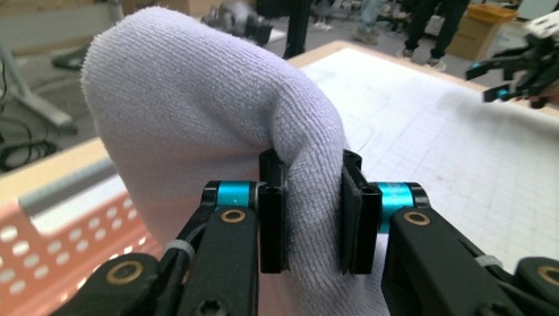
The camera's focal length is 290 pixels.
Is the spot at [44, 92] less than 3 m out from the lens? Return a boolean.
true
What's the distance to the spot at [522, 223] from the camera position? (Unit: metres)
I'd estimate 0.345 m.
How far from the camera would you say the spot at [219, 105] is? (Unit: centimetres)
Around 9.3 cm.
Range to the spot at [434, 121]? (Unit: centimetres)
Approximately 51.4 cm.
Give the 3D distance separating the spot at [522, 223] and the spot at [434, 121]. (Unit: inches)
About 8.8 in, straight-line.
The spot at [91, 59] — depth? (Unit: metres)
It's roughly 0.095 m from the lens.
